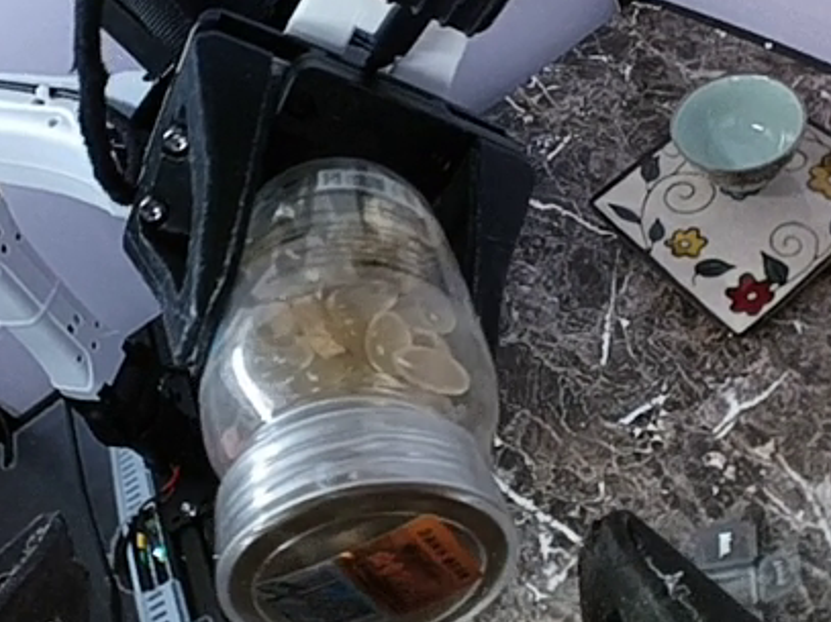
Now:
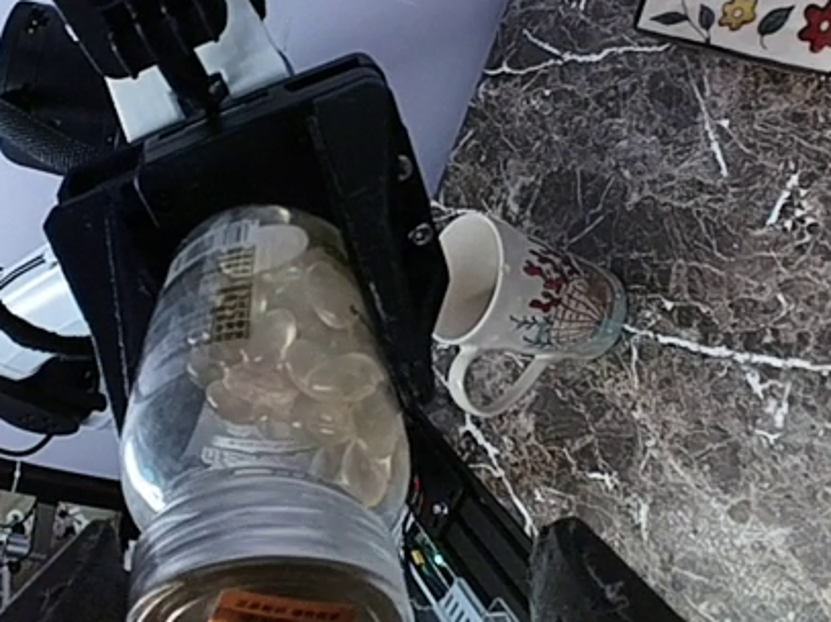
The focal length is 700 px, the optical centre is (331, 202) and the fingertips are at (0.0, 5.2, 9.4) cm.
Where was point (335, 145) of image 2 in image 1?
[488, 188]
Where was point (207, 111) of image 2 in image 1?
[366, 65]
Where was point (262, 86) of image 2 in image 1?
[421, 86]
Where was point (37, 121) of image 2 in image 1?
out of view
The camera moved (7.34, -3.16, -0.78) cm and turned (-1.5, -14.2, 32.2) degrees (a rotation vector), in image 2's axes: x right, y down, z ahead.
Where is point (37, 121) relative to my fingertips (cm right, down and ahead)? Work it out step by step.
Same point in image 1: out of view, so can't triangulate
Depth ~ 24.8 cm
Right of the camera ~ -11.1 cm
Down from the camera ~ -3.1 cm
Offset = (right, down, depth) - fingertips = (-11.1, -3.1, 24.8) - (0.0, 5.2, 9.4) = (-11.1, -8.3, 15.4) cm
Between the fingers? no
